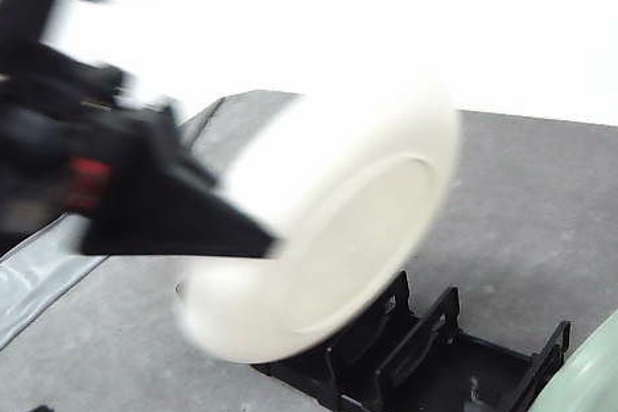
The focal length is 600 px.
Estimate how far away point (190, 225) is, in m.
0.251
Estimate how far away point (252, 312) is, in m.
0.311
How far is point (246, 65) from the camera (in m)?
1.082
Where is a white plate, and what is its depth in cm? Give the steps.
Location: (346, 177)
Opposite edges: (218, 355), (414, 76)
Size in pixels = √((414 − 218)² + (355 − 76)²) = 341 px
Physical size ≈ 17.8 cm
Distance = focal length × physical size ÷ size in pixels = 600 × 17.8 ÷ 341 = 31.3 cm
